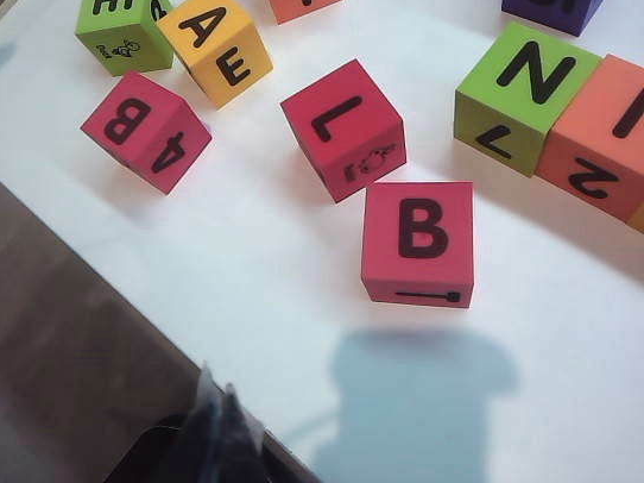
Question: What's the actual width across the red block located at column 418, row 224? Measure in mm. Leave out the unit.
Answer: 50

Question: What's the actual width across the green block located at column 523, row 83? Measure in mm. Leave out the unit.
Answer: 48

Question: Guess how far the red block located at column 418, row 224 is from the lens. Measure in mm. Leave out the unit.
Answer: 260

